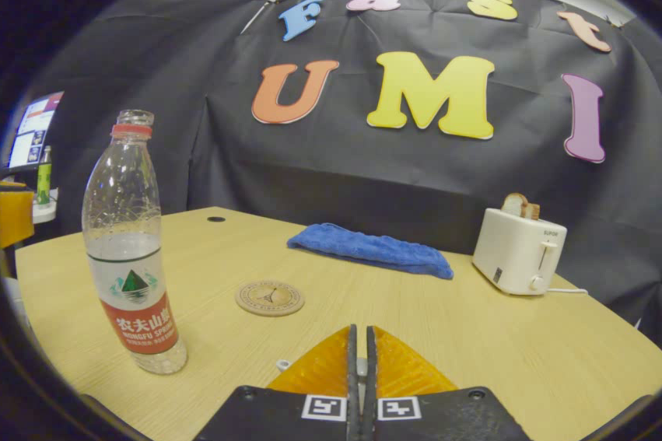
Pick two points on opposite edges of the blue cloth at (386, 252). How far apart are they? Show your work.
Actual size ~ 35.3 cm
Opposite edges: (299, 233), (450, 266)
Size in pixels = sqrt((450 - 299)**2 + (266 - 233)**2) = 155 px
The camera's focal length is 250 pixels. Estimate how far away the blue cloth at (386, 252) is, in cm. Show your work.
Distance from the camera = focal length * actual size / size in pixels = 250 * 35.3 / 155 = 56.9 cm
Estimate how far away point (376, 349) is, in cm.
11.4
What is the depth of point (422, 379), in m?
0.082
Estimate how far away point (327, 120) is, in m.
0.695
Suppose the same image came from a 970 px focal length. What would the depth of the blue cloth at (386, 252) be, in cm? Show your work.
Distance from the camera = focal length * actual size / size in pixels = 970 * 35.3 / 155 = 220.9 cm
